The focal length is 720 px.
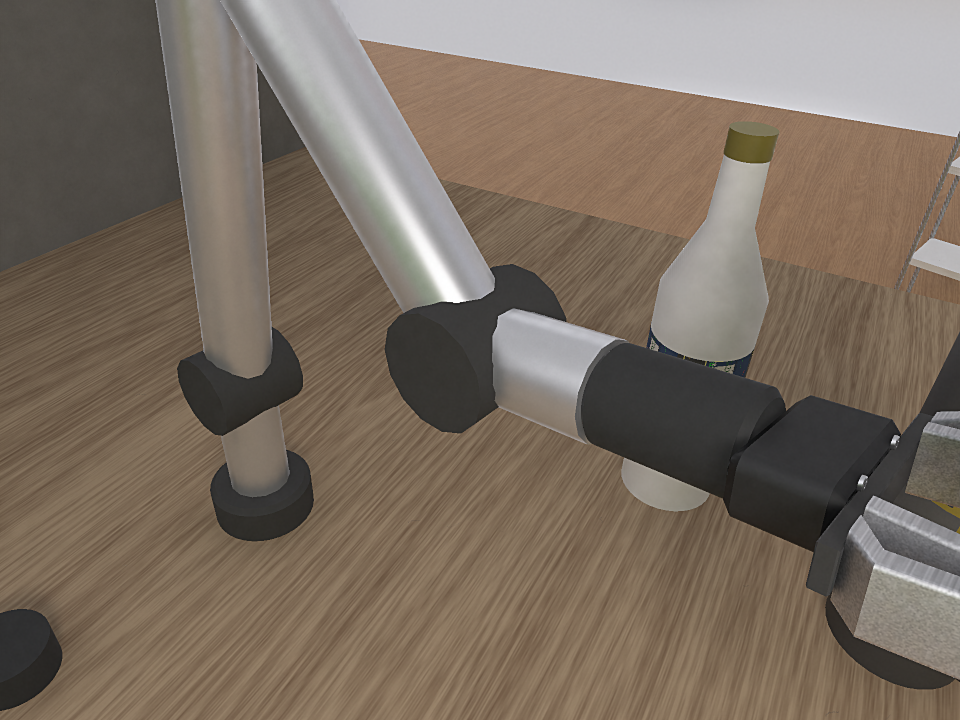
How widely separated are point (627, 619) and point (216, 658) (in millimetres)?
277

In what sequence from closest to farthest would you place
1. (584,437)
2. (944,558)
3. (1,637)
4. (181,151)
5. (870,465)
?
(944,558), (870,465), (584,437), (181,151), (1,637)

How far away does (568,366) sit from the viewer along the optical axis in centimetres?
27.2

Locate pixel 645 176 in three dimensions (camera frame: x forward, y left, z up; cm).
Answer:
(314.6, -72.7, 80.6)

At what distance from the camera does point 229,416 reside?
1.537ft

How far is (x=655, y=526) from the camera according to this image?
573 millimetres

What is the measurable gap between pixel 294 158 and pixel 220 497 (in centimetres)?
83.8

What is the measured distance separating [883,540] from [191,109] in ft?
1.14

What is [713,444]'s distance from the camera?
235 mm

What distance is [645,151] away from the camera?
3422 mm

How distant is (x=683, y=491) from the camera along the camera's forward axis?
1.886ft

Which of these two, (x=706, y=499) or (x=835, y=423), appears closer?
(x=835, y=423)

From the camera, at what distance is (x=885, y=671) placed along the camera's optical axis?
0.47 m

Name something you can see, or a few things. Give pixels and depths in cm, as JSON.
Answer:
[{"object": "bottle", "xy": [713, 292], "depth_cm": 47.9}]

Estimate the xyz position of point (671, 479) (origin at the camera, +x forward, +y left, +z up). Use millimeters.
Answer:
(569, -152, -95)

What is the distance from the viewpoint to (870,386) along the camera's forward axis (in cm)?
74.1

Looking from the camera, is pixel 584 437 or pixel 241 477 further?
pixel 241 477

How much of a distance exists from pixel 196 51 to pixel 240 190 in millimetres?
75
